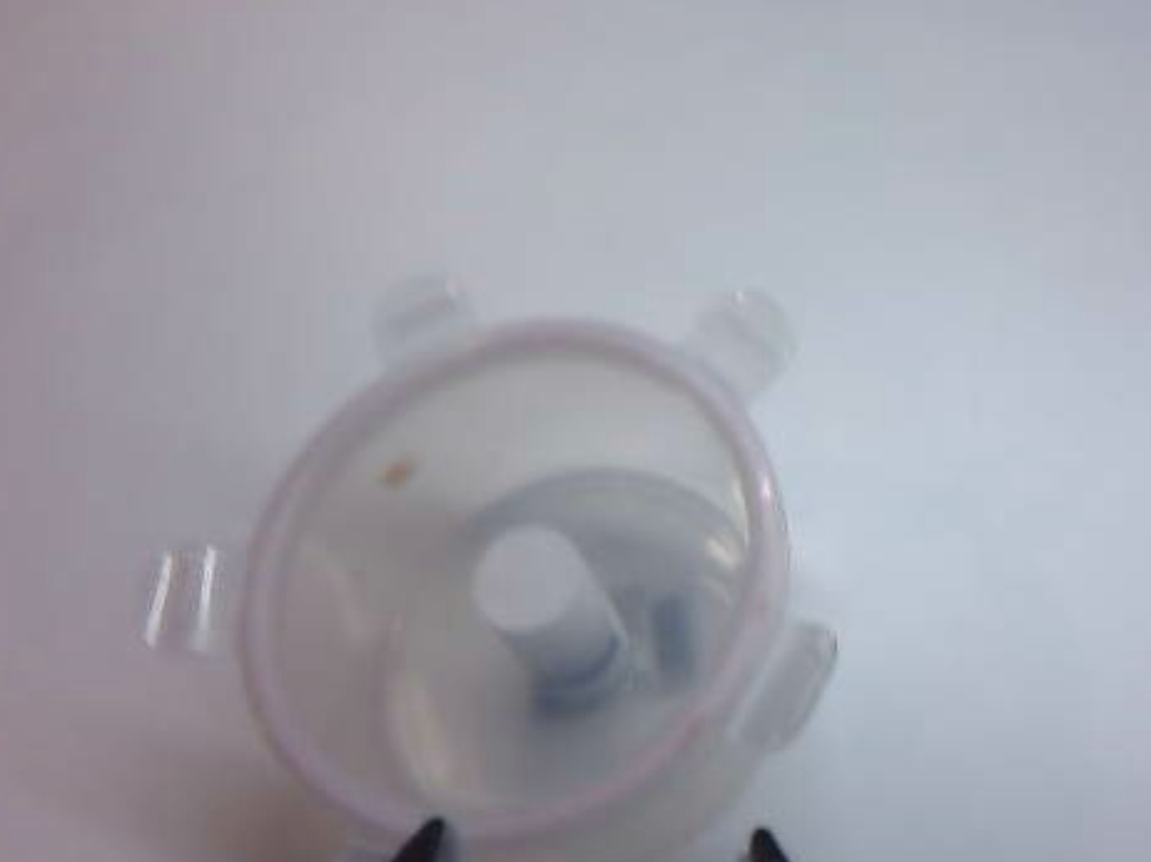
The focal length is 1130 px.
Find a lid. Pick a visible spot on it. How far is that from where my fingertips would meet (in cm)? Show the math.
Where the fingertips would meet: pixel (593, 828), depth ≈ 9.6 cm
Lid: pixel (516, 571), depth ≈ 32.3 cm
Forward = object depth − fingertip depth = 32.3 − 9.6 = 22.7 cm
Right of the fingertips ≈ -4.3 cm
Down from the fingertips ≈ 1.5 cm
Distance = √(forward² + right² + down²) = √(22.7² + (-4.3)² + 1.5²) = 23.2 cm
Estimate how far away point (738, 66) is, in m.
0.511
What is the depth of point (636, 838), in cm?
34.3
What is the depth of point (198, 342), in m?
0.487
